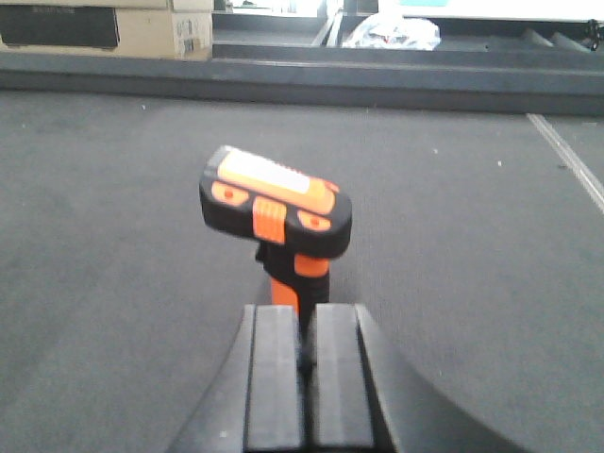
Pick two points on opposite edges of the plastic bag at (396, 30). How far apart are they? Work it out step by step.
True size ~ 27.8 cm
Opposite edges: (355, 29), (439, 32)
Size in the image = sqrt((439 - 355)**2 + (32 - 29)**2) = 84 px
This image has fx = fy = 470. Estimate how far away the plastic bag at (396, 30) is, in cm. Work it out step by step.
Distance from the camera = focal length * true size / size in the image = 470 * 27.8 / 84 = 155.5 cm
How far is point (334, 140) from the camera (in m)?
0.785
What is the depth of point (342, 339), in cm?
10.0
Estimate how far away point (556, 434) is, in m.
0.346
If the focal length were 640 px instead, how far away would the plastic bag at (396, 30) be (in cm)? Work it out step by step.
Distance from the camera = focal length * true size / size in the image = 640 * 27.8 / 84 = 211.8 cm
